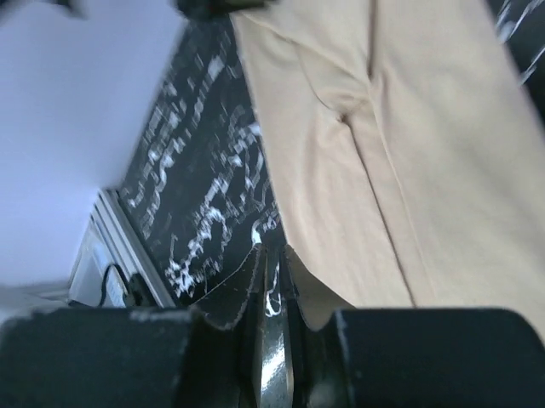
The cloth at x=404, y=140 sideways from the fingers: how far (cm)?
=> 11 centimetres right
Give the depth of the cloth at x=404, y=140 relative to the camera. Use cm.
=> 28 centimetres
